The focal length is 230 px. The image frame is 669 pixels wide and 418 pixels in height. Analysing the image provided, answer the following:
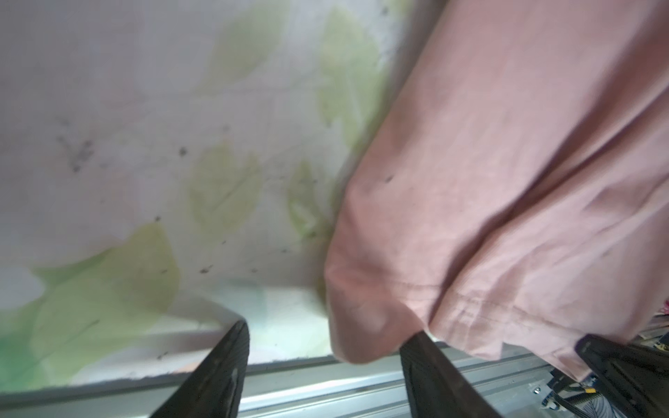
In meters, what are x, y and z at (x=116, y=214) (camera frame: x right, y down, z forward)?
(-0.056, 0.003, 0.063)

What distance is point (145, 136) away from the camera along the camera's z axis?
0.188ft

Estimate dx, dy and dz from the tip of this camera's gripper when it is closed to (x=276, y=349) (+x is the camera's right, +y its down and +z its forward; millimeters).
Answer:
(-22, 13, 14)

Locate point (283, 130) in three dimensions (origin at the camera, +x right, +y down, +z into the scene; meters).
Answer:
(-0.012, -0.019, 0.067)

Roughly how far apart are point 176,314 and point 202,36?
82mm

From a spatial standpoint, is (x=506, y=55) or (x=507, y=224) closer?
(x=506, y=55)

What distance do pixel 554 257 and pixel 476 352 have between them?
0.196 ft

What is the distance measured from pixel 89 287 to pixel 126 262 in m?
0.01

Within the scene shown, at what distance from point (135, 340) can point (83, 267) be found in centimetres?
3.2

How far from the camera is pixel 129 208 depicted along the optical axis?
0.207 ft

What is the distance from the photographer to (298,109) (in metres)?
0.07

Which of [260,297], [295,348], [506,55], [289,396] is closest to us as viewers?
[506,55]

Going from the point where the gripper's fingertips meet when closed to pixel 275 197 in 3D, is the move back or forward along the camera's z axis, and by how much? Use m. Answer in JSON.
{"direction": "back", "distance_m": 0.019}

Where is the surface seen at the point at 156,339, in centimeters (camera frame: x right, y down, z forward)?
(-6.1, 4.7, 8.5)

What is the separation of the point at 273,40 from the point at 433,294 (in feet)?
0.38

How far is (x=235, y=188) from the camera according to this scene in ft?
0.23

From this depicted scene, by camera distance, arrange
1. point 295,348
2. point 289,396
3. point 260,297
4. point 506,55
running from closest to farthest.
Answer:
1. point 506,55
2. point 260,297
3. point 295,348
4. point 289,396

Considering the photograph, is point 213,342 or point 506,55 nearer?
point 506,55

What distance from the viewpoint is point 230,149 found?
0.06 metres

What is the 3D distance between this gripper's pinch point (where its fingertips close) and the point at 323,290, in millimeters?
17

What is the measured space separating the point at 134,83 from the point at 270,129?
3.1cm

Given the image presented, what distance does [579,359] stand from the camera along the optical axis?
170 mm

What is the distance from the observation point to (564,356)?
0.566ft

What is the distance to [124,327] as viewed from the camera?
0.08 meters

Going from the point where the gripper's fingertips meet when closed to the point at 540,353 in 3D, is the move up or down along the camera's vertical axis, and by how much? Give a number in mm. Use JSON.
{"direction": "down", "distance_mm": 51}

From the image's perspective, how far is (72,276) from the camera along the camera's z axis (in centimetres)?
6.6

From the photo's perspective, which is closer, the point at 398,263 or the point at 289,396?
the point at 398,263
